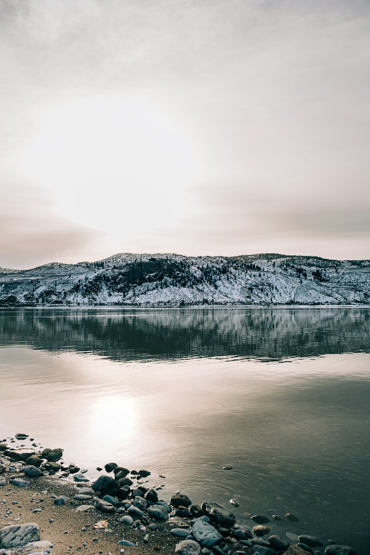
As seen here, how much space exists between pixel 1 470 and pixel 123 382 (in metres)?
14.9

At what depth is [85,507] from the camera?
1074cm

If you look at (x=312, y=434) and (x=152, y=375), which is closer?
(x=312, y=434)

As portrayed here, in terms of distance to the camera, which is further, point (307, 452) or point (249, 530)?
point (307, 452)

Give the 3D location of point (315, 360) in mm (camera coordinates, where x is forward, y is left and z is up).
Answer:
(38594, -13826, -8791)

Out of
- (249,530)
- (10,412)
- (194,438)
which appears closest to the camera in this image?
(249,530)

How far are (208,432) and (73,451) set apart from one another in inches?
245

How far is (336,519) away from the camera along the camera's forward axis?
1050 cm

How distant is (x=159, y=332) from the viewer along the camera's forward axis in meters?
73.4

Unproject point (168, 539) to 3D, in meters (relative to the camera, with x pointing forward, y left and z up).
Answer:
(9.46, 0.43, -6.83)

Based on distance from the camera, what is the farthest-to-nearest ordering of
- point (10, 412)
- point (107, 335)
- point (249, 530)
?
1. point (107, 335)
2. point (10, 412)
3. point (249, 530)

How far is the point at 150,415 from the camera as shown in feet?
66.0

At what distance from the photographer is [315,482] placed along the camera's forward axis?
12.6 meters

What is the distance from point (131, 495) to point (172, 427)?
261 inches

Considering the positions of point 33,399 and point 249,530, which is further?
point 33,399

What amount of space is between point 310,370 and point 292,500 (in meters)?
23.0

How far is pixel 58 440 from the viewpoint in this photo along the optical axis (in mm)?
16516

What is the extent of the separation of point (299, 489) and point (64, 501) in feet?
24.9

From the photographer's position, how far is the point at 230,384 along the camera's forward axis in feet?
90.7

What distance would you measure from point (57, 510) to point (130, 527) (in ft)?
7.68

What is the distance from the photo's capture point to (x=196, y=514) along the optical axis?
10.6 m

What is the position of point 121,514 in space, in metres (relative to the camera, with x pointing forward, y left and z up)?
(10.56, 1.85, -6.91)

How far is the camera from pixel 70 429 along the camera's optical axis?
17734 mm
